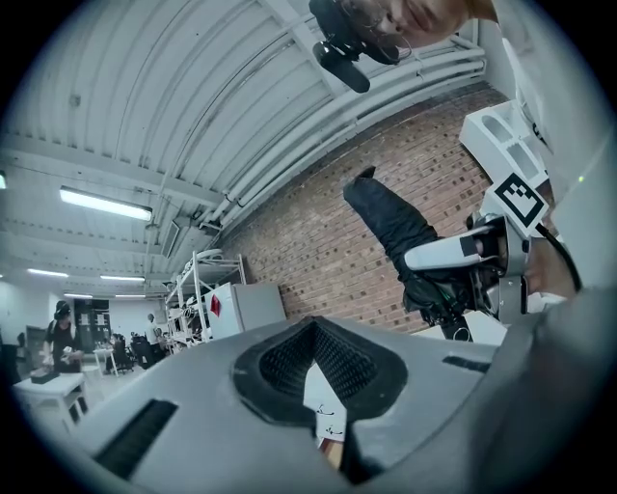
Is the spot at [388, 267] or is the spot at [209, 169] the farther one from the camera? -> The spot at [209, 169] is deeper.
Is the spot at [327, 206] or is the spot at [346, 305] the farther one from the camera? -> The spot at [327, 206] is deeper.
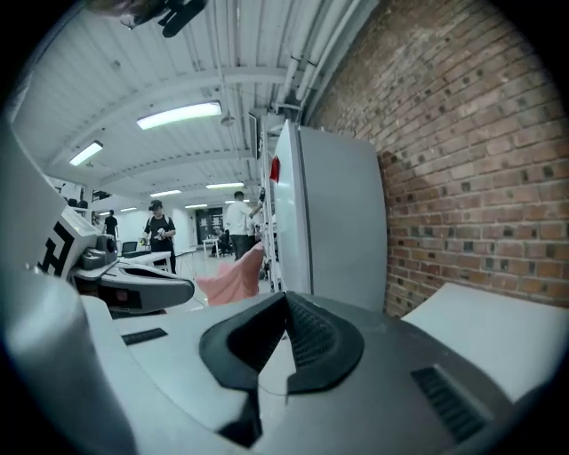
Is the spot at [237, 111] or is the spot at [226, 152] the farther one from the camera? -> The spot at [226, 152] is deeper.
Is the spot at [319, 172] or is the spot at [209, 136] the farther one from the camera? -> The spot at [209, 136] is deeper.
